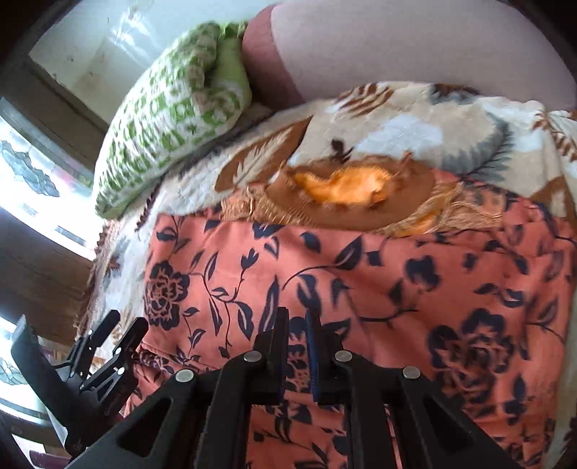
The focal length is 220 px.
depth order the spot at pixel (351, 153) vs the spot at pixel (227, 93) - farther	The spot at pixel (227, 93)
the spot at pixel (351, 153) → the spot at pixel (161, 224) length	25 cm
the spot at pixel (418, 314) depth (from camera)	12 cm
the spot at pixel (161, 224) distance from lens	26 cm
